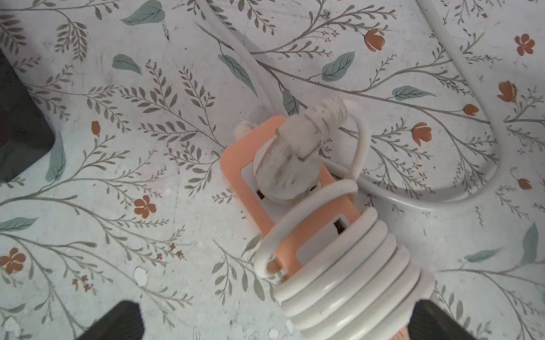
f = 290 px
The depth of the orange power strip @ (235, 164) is 6.3 inches.
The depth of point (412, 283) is 5.4 inches.
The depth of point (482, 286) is 7.4 inches.
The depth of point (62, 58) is 8.3 inches.
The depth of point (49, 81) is 8.3 inches.
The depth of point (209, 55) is 8.2 inches.
